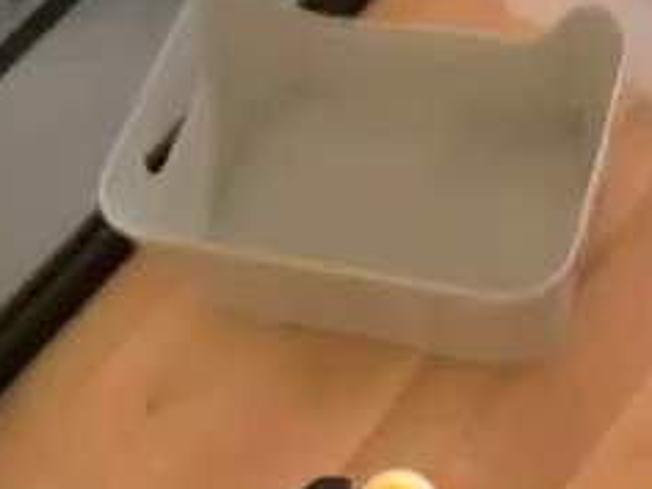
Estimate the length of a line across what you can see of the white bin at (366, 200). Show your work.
Actual span: about 20.4 cm
Edges: (139, 104), (591, 195)
Span in the image = sqrt((591 - 139)^2 + (195 - 104)^2) = 461 px
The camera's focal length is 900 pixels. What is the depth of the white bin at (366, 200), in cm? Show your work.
Depth = focal length * actual span / span in the image = 900 * 20.4 / 461 = 39.8 cm
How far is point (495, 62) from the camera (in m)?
0.40
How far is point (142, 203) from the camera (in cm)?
38.2
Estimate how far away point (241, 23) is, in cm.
41.2
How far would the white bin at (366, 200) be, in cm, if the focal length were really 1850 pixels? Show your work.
Depth = focal length * actual span / span in the image = 1850 * 20.4 / 461 = 81.9 cm
